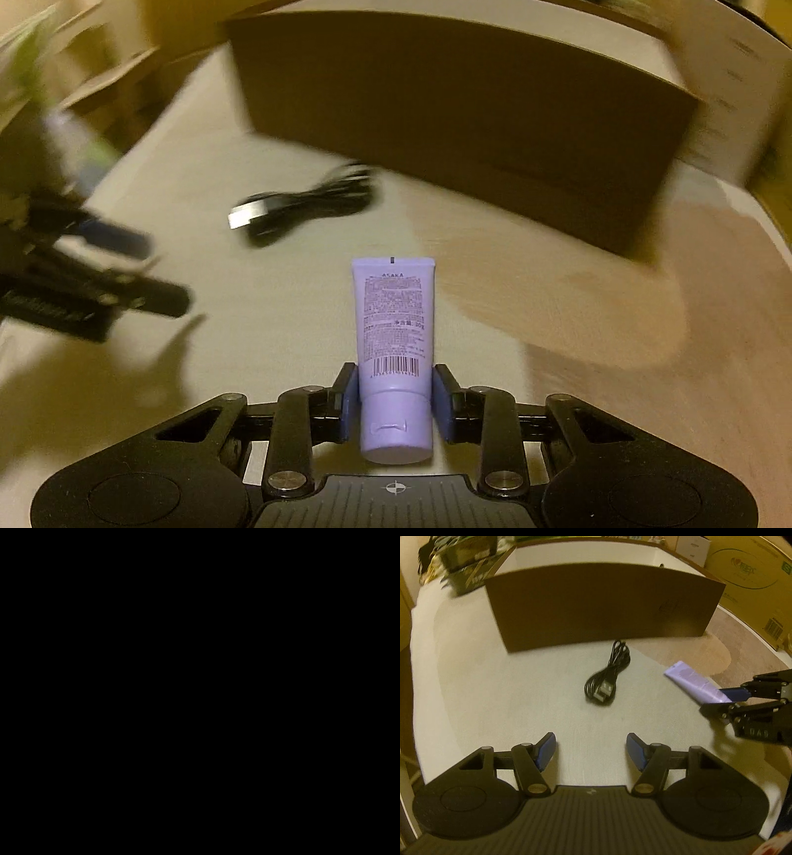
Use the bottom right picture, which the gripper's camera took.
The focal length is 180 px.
Q: Checking: how far is the pale tabletop at (497, 696) from my camera right now? (Unit: centimeters)
A: 20.1 centimetres or so.
Q: How far off is point (707, 742) from whoever took this picture? (Unit: centimeters)
A: Roughly 17.6 centimetres from the viewpoint.
Q: What distance separates point (481, 658) from the camera? (Unit: centimeters)
A: Around 23.4 centimetres.
Q: Is point (739, 667) less than 15 centimetres out from the lens? Return a boolean.
A: false
